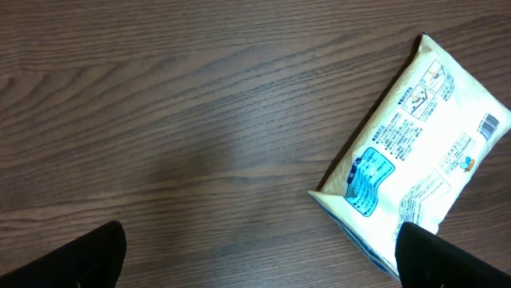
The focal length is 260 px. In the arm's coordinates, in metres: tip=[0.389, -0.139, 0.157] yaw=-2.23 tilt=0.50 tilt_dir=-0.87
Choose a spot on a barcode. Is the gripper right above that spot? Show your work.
Barcode: pixel (490, 123)
Spot straight below the gripper: (236, 183)
Offset right in the picture ≈ 0.249 m
Offset up in the picture ≈ 0.062 m
Picture right, in the arm's axes = (cos(yaw), sin(yaw)) = (cos(-2.23), sin(-2.23)) = (-0.612, -0.790)
Picture up, in the arm's axes = (-sin(yaw), cos(yaw)) = (0.790, -0.612)
Move = offset right × picture right + offset up × picture up = 0.249 × (-0.612, -0.790) + 0.062 × (0.790, -0.612) = (-0.103, -0.235) m
New position = tip + move = (0.389, -0.139) + (-0.103, -0.235) = (0.286, -0.374) m
Length of the move = √((-0.103)² + (-0.235)²) = 0.257 m
Lined up (within 0.02 m)? 0.257 ≥ 0.02, so no
